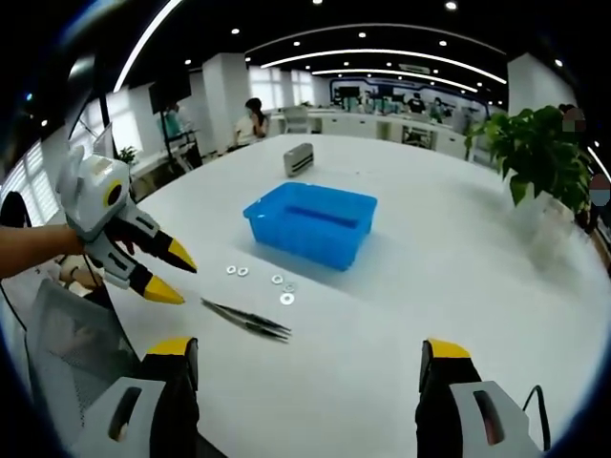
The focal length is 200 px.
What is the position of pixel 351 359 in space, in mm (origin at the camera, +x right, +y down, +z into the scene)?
(41, 107, 165)

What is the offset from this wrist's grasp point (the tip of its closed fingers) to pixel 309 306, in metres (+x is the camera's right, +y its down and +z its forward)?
(-0.002, 0.006, 0.089)

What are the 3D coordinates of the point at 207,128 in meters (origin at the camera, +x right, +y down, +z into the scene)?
(-2.420, -2.820, 3.866)

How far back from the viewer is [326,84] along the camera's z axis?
4.853 m

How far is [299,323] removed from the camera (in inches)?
7.83

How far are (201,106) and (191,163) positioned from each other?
2861 millimetres

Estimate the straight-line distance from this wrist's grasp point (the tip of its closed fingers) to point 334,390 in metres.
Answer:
0.070

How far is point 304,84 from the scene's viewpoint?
200.10 inches

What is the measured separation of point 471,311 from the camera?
0.581ft

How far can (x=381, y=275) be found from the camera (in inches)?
9.45

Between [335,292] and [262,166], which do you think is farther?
[262,166]

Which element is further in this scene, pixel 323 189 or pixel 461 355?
pixel 323 189

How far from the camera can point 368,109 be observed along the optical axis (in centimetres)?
441.5

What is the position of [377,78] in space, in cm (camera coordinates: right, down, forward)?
(191.9, -457.0, 390.5)

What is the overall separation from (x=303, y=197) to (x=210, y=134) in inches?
200.36

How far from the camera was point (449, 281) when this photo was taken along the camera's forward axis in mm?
217

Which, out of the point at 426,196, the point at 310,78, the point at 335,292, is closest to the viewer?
the point at 335,292

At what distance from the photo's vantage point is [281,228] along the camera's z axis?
0.851 feet

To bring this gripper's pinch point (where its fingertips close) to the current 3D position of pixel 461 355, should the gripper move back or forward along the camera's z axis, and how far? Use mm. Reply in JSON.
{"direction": "back", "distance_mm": 59}

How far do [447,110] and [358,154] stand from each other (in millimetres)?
4887

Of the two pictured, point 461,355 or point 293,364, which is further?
point 293,364

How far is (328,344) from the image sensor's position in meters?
0.179

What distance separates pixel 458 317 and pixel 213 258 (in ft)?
1.134

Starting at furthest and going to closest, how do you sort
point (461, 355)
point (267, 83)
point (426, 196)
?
1. point (267, 83)
2. point (426, 196)
3. point (461, 355)

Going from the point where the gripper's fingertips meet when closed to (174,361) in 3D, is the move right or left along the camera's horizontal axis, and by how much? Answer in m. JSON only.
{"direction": "left", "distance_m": 0.062}

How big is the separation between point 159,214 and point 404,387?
0.612 m

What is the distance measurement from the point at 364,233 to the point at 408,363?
0.552 feet
